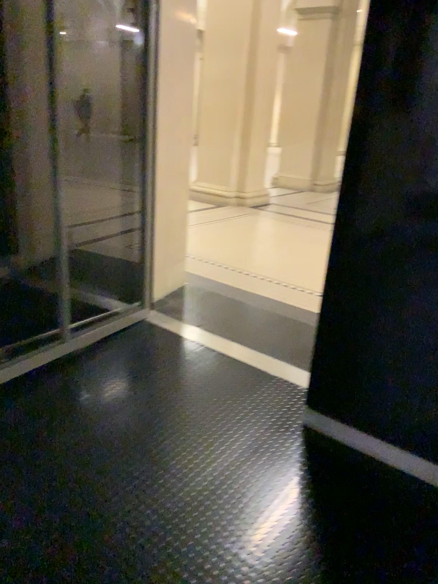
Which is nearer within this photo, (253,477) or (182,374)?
(253,477)

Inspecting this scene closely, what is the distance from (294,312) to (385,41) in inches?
83.5

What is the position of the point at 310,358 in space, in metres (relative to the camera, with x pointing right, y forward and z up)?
(0.43, 2.28, -0.34)

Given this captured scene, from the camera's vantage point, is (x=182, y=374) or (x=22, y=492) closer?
(x=22, y=492)

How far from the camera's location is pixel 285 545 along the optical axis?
169cm

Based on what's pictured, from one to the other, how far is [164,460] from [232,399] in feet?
1.79

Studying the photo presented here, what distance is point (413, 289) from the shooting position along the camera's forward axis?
185cm

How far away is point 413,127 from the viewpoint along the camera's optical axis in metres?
1.73

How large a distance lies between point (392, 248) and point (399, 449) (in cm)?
84

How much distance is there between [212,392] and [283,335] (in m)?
0.83

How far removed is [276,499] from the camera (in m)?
1.88

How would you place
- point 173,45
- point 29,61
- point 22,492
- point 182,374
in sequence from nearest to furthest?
point 22,492 < point 29,61 < point 182,374 < point 173,45

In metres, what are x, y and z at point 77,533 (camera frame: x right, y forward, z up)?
(-0.49, 1.70, -0.87)

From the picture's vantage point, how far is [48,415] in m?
2.29

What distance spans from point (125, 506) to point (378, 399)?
3.62 feet

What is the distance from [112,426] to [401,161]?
5.50 ft

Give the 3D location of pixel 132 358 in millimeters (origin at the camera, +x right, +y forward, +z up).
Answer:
(-499, 2822, -422)

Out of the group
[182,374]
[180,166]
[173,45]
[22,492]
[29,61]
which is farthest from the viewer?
[180,166]

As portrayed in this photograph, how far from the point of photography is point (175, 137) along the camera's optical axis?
3.36 m

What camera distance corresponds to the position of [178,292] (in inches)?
150

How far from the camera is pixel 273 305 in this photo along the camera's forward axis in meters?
3.64

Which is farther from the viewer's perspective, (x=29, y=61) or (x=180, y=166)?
(x=180, y=166)

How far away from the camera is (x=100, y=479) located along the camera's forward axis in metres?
1.95
